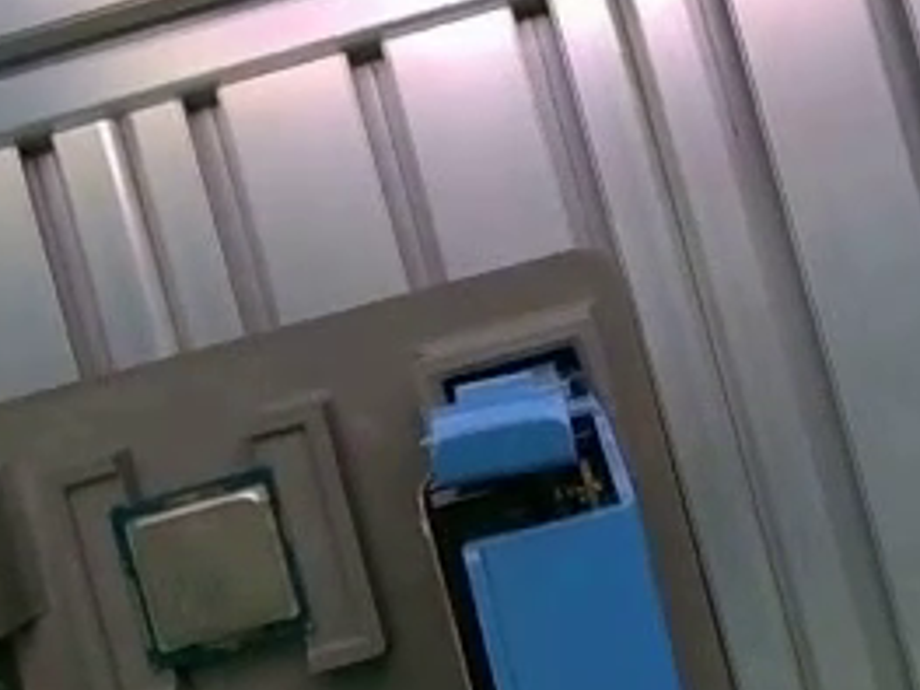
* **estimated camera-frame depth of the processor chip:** 298 mm
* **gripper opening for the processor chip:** 32 mm
